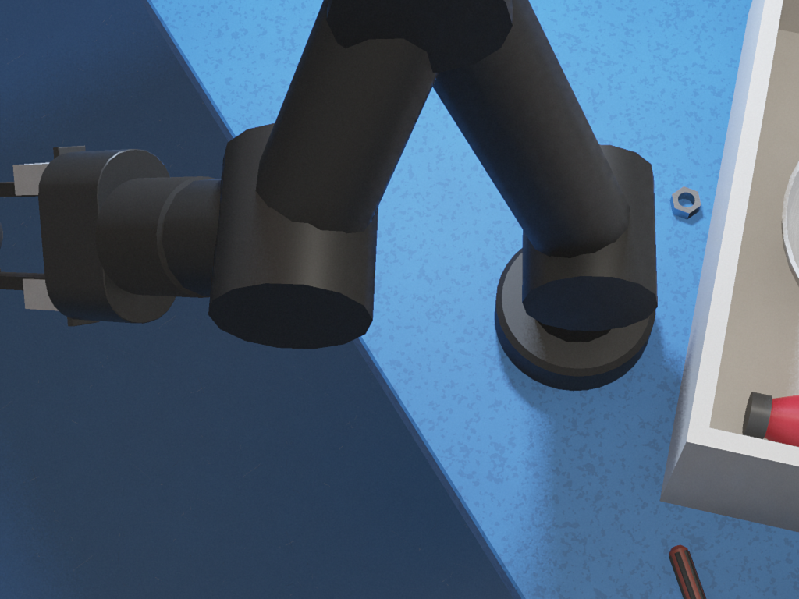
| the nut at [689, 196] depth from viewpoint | 116.8 centimeters |
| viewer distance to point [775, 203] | 116.7 centimeters |
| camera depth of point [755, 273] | 114.5 centimeters |
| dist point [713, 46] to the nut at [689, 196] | 13.5 centimeters |
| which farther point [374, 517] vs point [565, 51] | point [374, 517] |
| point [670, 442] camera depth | 109.3 centimeters |
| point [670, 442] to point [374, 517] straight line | 87.4 centimeters |
